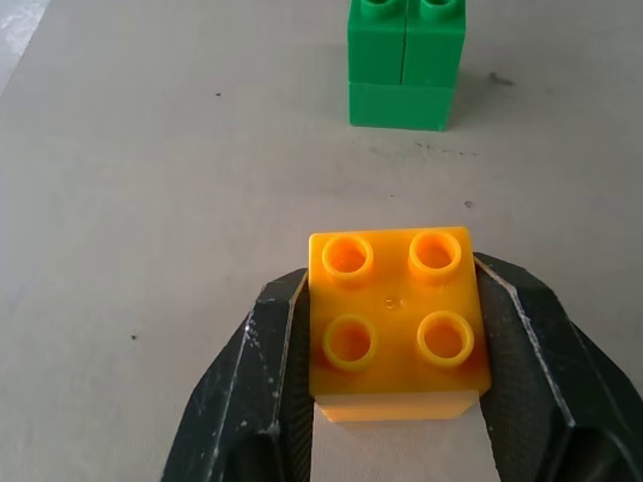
Input: Which is the far one, pixel (144, 461) or the small yellow studded plastic block at (396, 323)?
Output: pixel (144, 461)
Input: From where this photo was taken, how far away is pixel (598, 249) (millimeters)? Leave out the unit.
Output: 120
Input: Is pixel (357, 362) less than 60 millimeters from the camera? Return a boolean.
Output: False
Input: farther from camera: pixel (91, 141) or pixel (334, 386)?
Output: pixel (91, 141)
Input: Estimate how far from the lens pixel (140, 126) is. (Unit: millimeters) Leave out the unit.
Output: 157
Input: Estimate how far from the lens pixel (103, 211) is. (Unit: millimeters) Leave out the unit.
Output: 143
